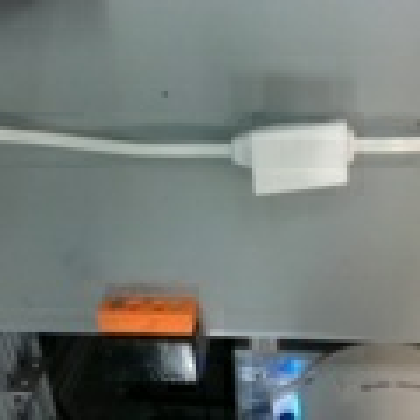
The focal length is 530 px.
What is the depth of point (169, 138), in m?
0.27
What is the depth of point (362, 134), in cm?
25.7
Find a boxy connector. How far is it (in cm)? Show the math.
Pixel: (299, 159)
Edge pixels: (236, 163), (351, 150)
Size in pixels = sqrt((351 - 236)**2 + (163 - 150)**2) = 116 px
Actual size ~ 5.5 cm
Depth = focal length * actual size / size in pixels = 530 * 5.5 / 116 = 25.1 cm
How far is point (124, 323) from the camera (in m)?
0.31
